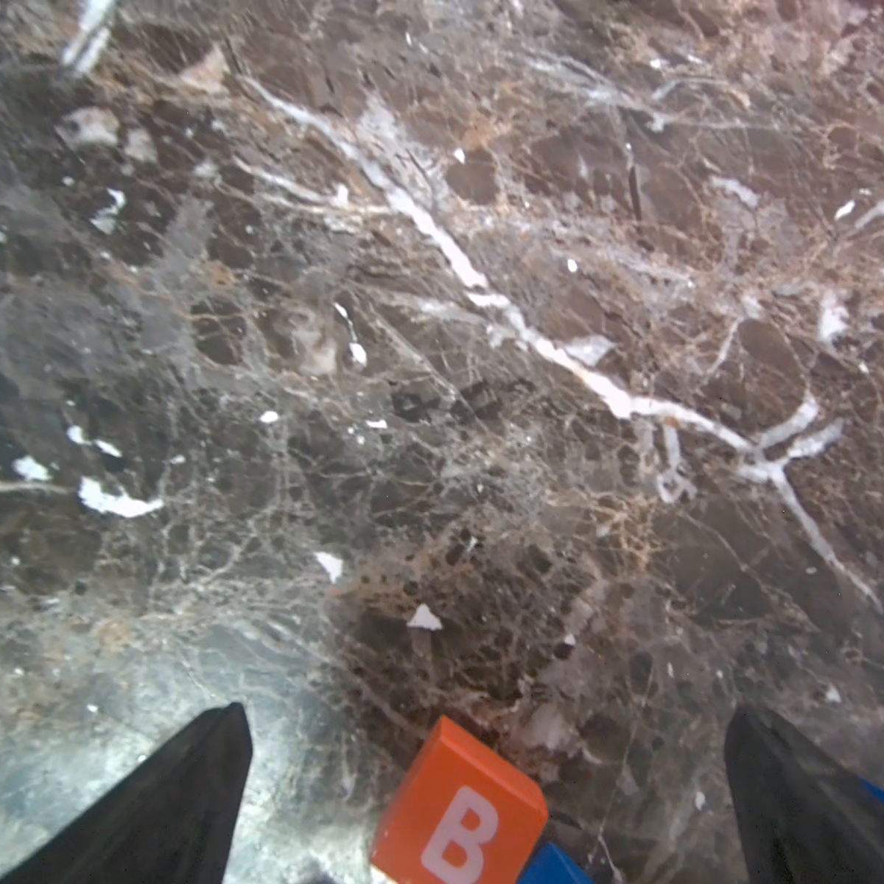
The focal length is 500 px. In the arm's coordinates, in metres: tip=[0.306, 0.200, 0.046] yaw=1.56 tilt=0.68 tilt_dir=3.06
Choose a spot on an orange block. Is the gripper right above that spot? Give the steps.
Orange block: pixel (467, 818)
Going straight down, the gripper lands at: (476, 689)
Error right in the image ≈ -0.003 m
Error up in the image ≈ -0.022 m
Image right, in the arm's axes = (cos(yaw), sin(yaw)) = (cos(1.56), sin(1.56)) = (0.011, 1.000)
Image up, in the arm's axes = (-sin(yaw), cos(yaw)) = (-1.000, 0.011)
Move = error right × image right + error up × image up = -0.003 × (0.011, 1.000) + (-0.022) × (-1.000, 0.011) = (0.022, -0.003) m
Goal = tip + move = (0.306, 0.200) + (0.022, -0.003) = (0.328, 0.197) m
Distance to move = √(0.022² + (-0.003)²) = 0.022 m
Lined up (within 0.02 m)? 0.022 ≥ 0.02, so no
